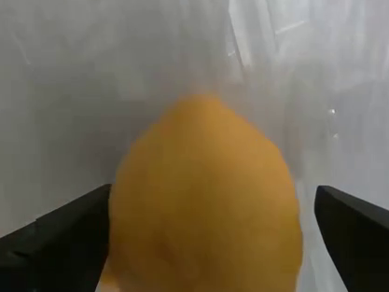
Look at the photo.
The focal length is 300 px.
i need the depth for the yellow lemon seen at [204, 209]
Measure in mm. Roughly 82 millimeters
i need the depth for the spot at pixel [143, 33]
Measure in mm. Roughly 98 millimeters
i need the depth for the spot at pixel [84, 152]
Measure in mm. Roughly 112 millimeters
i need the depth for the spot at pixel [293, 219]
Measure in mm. Roughly 90 millimeters
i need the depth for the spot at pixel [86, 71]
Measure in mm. Roughly 101 millimeters
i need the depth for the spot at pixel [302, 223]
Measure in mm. Roughly 132 millimeters
